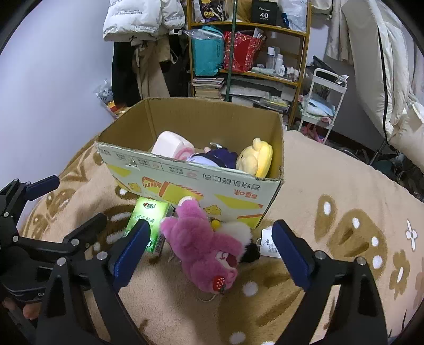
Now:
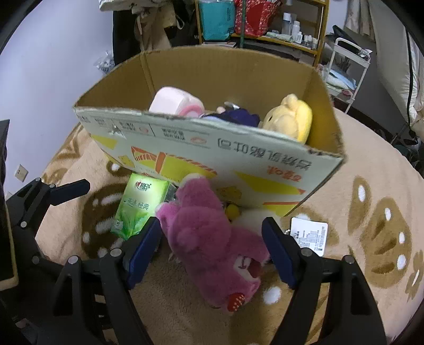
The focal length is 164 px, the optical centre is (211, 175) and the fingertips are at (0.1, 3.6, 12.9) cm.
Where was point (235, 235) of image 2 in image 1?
[217, 236]
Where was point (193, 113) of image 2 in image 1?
[186, 153]
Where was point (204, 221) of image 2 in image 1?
[195, 225]
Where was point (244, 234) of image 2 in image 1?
[223, 235]
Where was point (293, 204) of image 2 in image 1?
[258, 216]
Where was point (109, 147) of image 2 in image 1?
[122, 175]
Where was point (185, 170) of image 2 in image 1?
[181, 194]
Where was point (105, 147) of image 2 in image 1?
[117, 175]
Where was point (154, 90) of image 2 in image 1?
[154, 131]
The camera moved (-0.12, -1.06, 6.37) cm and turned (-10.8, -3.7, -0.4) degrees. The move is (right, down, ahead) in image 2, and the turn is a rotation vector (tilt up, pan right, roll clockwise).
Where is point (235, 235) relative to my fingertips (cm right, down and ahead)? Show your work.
Match in image 1: (217, 236)
Lens distortion: small
Without the rotation = (217, 236) rotated by (10.8, 3.7, 0.4) degrees = (227, 203)
Shift in y = 203 - 235 = -32 px
Pixels from centre = 203 - 175 = 28 px
Depth = (focal length * move down - pixels from centre * move ahead) / shift = (164 * (-1.06) - 28 * 6.37) / (-32) = (-173.84 - 178.36) / (-32) = -352.2 / (-32) = 11.0 cm
Right of the camera ~ 1.7 cm
Down from the camera ~ 4.2 cm
From the fingertips = (right, down, depth) - fingertips = (1.7, 4.2, 11.0) - (0.1, 3.6, 12.9) = (1.6, 0.6, -1.9) cm
If I closed now, would that point be between the fingertips? yes
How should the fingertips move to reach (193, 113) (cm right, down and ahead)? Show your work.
Match in image 1: (186, 153)
Lens distortion: small
Without the rotation = (186, 153) rotated by (10.8, 3.7, 0.4) degrees = (196, 120)
Shift in y = 120 - 113 = 7 px, too small to triangulate
Depth by eye ~ 16.6 cm
Right of the camera ~ -1.9 cm
Down from the camera ~ -6.7 cm
From the fingertips = (right, down, depth) - fingertips = (-1.9, -6.7, 16.6) - (0.1, 3.6, 12.9) = (-2.0, -10.3, 3.7) cm
If I closed now, would that point be between the fingertips? no
